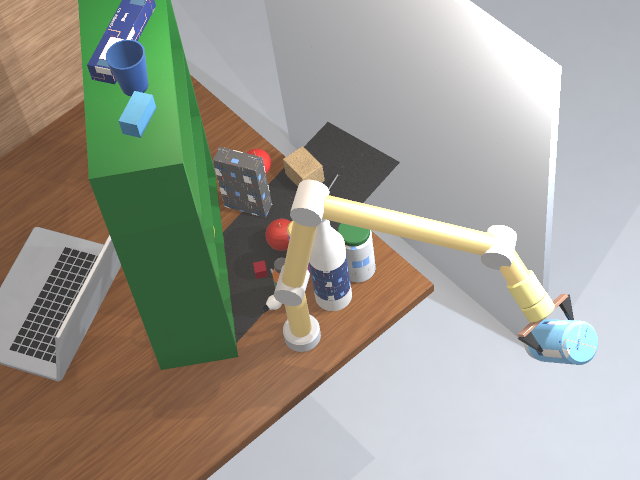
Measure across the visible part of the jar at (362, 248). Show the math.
Physical span: about 5.4 cm
Edges: (346, 253), (372, 246)
Span in pixels = sqrt((372 - 346)^2 + (253 - 246)^2) = 27 px
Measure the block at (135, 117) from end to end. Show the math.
Physical span: about 7.6 cm
Edges: (127, 134), (148, 94)
Span in pixels = sqrt((148 - 127)^2 + (134 - 94)^2) = 45 px
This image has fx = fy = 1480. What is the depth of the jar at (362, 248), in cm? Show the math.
Distance = focal length * physical span / span in pixels = 1480 * 5.4 / 27 = 296.0 cm
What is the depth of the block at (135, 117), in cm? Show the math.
Distance = focal length * physical span / span in pixels = 1480 * 7.6 / 45 = 250.0 cm
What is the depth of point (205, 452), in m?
2.856
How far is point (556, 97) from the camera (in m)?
2.863
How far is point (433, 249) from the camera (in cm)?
379.4
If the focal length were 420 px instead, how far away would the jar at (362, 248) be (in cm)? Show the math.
Distance = focal length * physical span / span in pixels = 420 * 5.4 / 27 = 84.0 cm
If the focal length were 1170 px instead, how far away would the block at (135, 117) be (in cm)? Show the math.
Distance = focal length * physical span / span in pixels = 1170 * 7.6 / 45 = 197.6 cm
